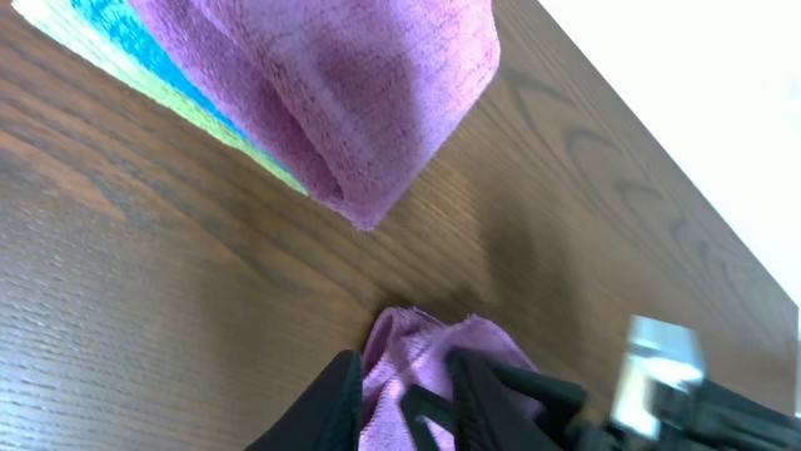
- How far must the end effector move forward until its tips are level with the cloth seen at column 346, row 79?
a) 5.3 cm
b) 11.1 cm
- b
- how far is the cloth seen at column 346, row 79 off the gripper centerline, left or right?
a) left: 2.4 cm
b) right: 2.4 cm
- a
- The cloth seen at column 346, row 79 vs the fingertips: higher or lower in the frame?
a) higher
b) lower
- a
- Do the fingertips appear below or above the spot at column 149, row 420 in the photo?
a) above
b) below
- a
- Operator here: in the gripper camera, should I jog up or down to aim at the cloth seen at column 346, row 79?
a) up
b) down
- a
